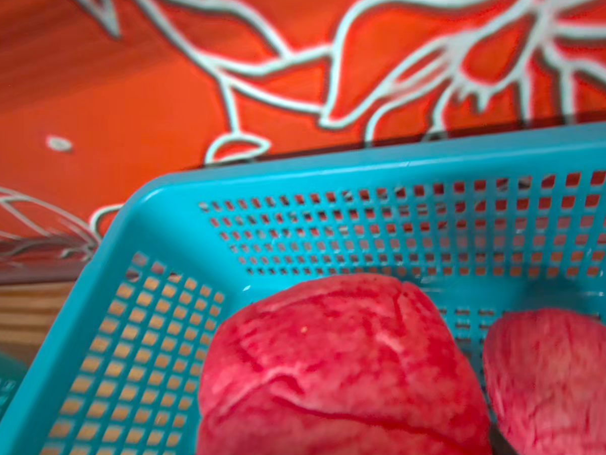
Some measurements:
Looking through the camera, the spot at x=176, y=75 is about 8.5 inches away.
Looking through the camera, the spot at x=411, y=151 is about 6.8 inches away.
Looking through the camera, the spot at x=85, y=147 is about 11.5 inches away.
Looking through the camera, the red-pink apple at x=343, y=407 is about 2.4 inches away.
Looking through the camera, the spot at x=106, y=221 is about 15.0 inches away.
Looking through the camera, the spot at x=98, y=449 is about 8.7 inches away.
